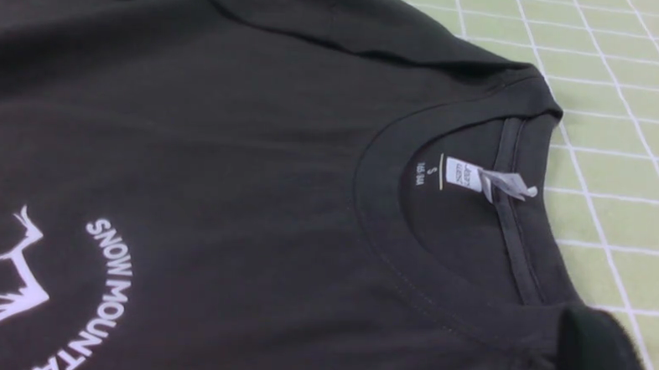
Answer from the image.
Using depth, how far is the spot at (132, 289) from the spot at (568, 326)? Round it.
22cm.
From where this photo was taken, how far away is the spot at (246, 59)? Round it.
42cm.
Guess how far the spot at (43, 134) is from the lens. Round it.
36cm.
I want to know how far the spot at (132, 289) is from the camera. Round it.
29cm.
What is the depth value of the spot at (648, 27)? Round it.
52cm.
